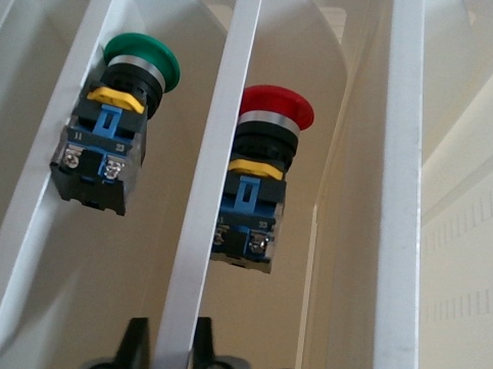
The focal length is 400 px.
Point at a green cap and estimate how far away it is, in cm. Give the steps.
Position in the image: (140, 45)
Edge pixels: (110, 41), (179, 74)
Apparent span = √((179 − 110)² + (74 − 41)²) = 76 px
Real span ≈ 3.5 cm
Distance from the camera = focal length × real span ÷ apparent span = 400 × 3.5 ÷ 76 = 18.4 cm
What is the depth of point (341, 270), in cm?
17.1
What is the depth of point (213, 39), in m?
0.222
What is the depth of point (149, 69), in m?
0.178
